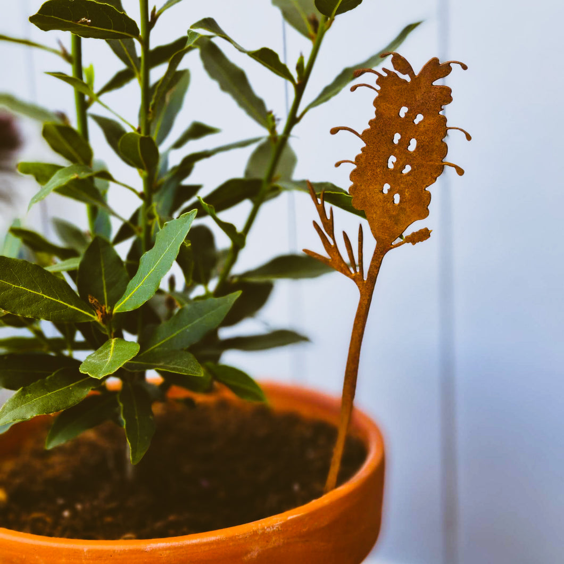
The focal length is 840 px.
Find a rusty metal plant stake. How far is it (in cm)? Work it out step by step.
Position in the image: (388, 191)
Endpoints: (328, 489), (432, 59)
Size in the image = √((432 - 328)² + (489 - 59)²) = 442 px
Actual size ≈ 23.9 cm
Depth = focal length · actual size / size in the image = 840 · 23.9 / 442 = 45.4 cm
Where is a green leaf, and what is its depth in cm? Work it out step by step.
Position in the image: (364, 64)
Endpoints: (302, 113), (420, 22)
Size in the image = √((420 - 302)² + (113 - 22)²) = 149 px
Actual size ≈ 9.1 cm
Depth = focal length · actual size / size in the image = 840 · 9.1 / 149 = 51.3 cm
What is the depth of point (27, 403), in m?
0.44
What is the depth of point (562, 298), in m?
0.63
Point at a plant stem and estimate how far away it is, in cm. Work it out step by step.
Position in the image: (274, 157)
Endpoints: (216, 295), (326, 19)
Size in the image = √((326 - 216)² + (295 - 19)²) = 297 px
Actual size ≈ 18.5 cm
Depth = focal length · actual size / size in the image = 840 · 18.5 / 297 = 52.3 cm
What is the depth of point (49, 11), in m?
0.43
